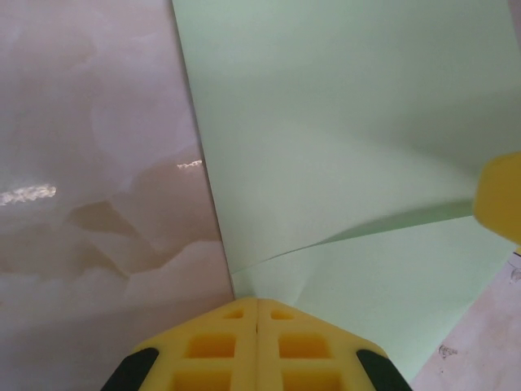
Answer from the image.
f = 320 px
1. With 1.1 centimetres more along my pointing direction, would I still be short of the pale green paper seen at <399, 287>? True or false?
True
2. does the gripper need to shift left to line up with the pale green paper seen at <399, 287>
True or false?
False
